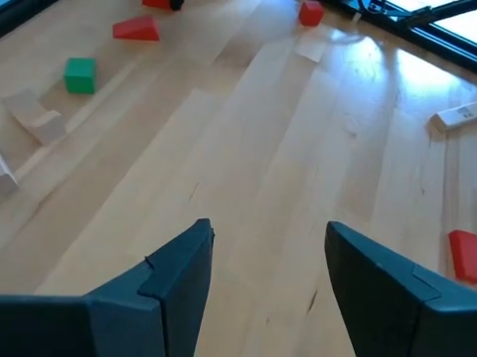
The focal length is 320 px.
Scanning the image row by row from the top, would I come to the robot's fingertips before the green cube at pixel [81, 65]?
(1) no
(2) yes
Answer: 1
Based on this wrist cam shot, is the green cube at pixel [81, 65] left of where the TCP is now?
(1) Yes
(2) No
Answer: 1
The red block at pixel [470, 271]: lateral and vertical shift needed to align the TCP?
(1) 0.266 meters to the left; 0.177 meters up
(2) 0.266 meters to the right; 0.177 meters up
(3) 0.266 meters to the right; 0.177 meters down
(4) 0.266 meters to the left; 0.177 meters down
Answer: 3
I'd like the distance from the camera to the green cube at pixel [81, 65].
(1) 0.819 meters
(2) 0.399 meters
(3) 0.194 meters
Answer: 2
